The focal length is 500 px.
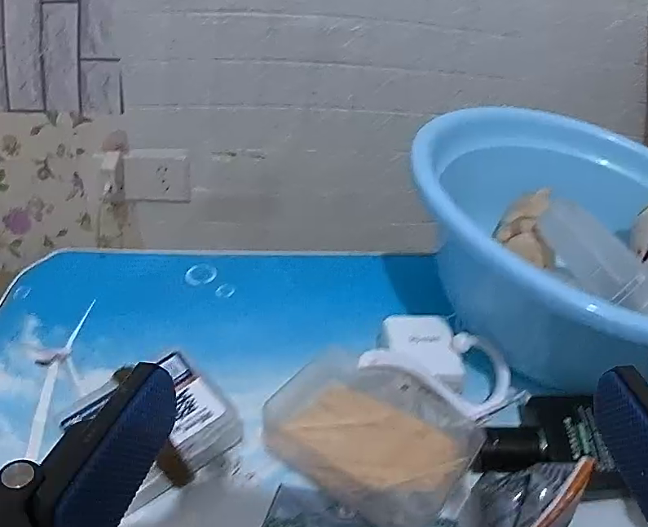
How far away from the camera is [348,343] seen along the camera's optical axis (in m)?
0.292

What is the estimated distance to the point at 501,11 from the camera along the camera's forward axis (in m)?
0.682

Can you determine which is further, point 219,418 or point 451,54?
point 451,54

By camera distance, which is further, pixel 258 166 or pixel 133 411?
pixel 258 166

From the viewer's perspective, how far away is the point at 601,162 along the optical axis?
1.180 feet

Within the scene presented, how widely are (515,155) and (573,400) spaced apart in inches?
8.04

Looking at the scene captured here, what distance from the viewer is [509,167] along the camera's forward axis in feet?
1.192

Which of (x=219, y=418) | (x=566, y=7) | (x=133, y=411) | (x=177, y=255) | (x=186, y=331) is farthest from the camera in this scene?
(x=566, y=7)

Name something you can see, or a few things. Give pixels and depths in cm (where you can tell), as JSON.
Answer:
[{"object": "band", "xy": [175, 466]}, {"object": "snack packet", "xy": [531, 513], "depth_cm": 17.8}, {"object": "light blue basin", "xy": [552, 321]}]

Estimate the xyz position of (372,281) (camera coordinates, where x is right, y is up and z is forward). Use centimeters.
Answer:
(3.3, -1.2, 33.7)

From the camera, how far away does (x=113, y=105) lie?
72.7cm

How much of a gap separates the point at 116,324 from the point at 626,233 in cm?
38.1

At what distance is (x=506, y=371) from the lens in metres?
0.256

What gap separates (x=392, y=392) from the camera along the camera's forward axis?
9.20 inches

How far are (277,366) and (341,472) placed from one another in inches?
3.12

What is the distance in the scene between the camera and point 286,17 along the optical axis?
2.195ft

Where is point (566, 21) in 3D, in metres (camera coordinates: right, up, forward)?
(0.397, 0.401, 0.692)

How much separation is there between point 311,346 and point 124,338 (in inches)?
4.37
